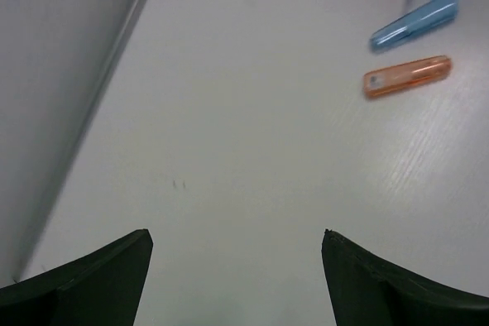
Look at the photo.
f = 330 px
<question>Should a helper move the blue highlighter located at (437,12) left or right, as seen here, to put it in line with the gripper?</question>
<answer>Left.</answer>
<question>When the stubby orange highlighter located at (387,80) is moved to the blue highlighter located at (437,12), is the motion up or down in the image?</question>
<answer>Up.</answer>
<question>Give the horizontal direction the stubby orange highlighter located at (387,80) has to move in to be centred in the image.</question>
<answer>Left.</answer>
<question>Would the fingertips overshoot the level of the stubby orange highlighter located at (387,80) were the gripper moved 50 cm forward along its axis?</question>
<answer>Yes.</answer>
